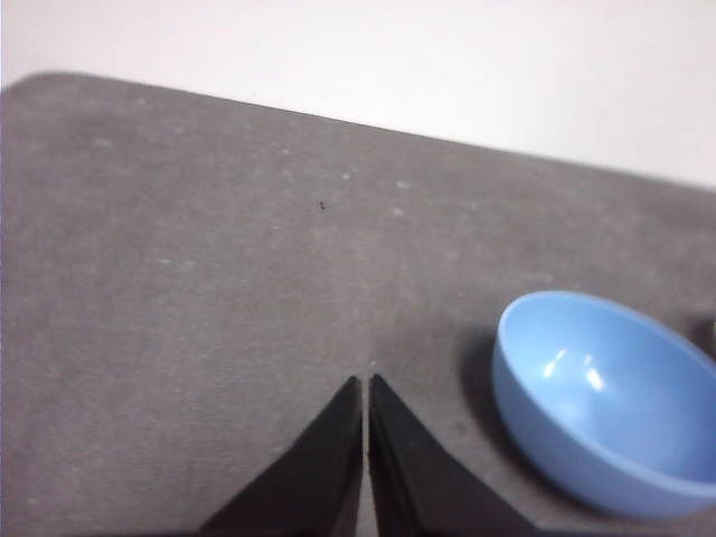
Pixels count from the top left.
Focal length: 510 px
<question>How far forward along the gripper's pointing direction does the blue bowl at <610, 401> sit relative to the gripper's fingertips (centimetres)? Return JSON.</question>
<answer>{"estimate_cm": 15.9}</answer>
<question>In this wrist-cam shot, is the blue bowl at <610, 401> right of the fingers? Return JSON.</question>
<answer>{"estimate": true}</answer>
